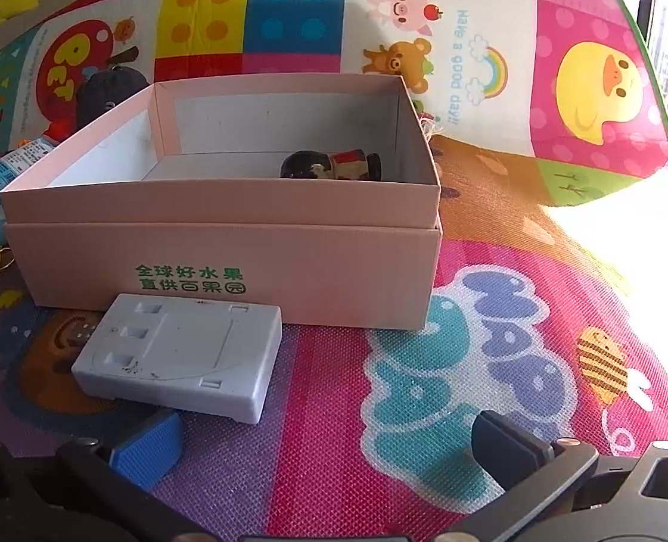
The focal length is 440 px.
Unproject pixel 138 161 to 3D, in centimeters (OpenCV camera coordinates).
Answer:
(-14.4, -8.4, 30.2)

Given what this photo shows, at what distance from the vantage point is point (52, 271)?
7.10 inches

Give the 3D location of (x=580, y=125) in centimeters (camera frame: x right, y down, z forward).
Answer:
(26.4, -16.1, 40.8)

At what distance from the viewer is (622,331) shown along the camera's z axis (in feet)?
0.65

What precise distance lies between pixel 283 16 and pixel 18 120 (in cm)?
33.5

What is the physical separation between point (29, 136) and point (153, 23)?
197 millimetres

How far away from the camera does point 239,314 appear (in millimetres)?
171

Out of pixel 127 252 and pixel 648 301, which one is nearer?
pixel 127 252

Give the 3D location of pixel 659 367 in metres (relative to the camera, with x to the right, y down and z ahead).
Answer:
(0.167, 0.045, 0.178)

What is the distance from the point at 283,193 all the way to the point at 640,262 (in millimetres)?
303

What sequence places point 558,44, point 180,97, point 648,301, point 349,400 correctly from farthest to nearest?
point 558,44, point 180,97, point 648,301, point 349,400

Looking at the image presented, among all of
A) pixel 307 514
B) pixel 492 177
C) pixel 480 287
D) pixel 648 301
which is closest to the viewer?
pixel 307 514

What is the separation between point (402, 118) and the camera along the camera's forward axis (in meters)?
0.28

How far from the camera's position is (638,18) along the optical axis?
2.09 m

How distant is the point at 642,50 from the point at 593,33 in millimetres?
70

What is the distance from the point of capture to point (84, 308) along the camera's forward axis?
0.637 feet

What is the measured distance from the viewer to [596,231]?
12.75 inches

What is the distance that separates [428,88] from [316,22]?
12.9cm

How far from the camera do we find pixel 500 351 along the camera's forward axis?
17.6cm

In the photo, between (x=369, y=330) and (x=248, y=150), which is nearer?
(x=369, y=330)

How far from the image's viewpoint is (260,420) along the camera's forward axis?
152 millimetres

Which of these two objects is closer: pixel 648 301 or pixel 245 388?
pixel 245 388

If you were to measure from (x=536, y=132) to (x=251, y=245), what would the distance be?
1.203 feet
